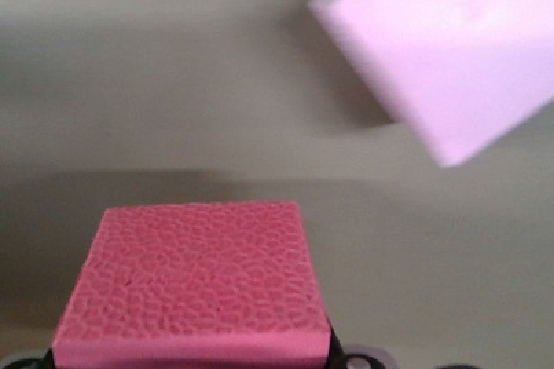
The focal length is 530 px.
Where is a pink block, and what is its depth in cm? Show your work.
Position in the image: (190, 343)
Edge pixels: (59, 324), (327, 324)
Apparent span = 327 − 59 = 268 px
Physical span ≈ 5.8 cm
Distance = focal length × physical span ÷ apparent span = 530 × 5.8 ÷ 268 = 11.5 cm
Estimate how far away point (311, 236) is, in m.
0.223
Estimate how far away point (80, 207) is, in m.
0.223
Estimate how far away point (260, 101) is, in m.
0.212
